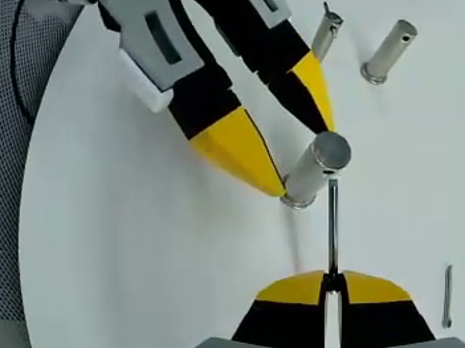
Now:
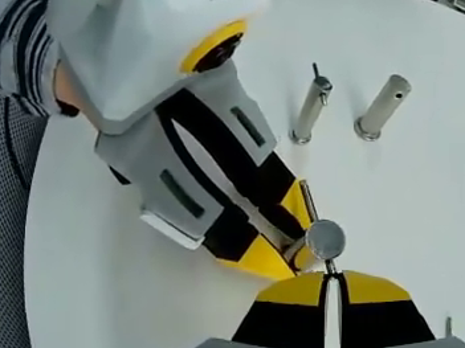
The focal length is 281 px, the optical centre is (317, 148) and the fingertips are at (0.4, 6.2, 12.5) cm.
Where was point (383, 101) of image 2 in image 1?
[390, 44]
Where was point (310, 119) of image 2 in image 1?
[322, 48]
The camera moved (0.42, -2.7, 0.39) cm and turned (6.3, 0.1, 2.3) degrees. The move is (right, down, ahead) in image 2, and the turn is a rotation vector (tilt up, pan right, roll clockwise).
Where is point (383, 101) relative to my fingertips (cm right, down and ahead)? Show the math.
Match in image 1: (390, 44)
Lens distortion: too large to triangulate
Depth ≈ 21.7 cm
Right of the camera ≈ 5.3 cm
Down from the camera ≈ -3.7 cm
From the fingertips = (right, down, depth) - fingertips = (5.3, -3.7, 21.7) - (0.4, 6.2, 12.5) = (4.9, -9.9, 9.2) cm
Would the fingertips close on that exact spot? no
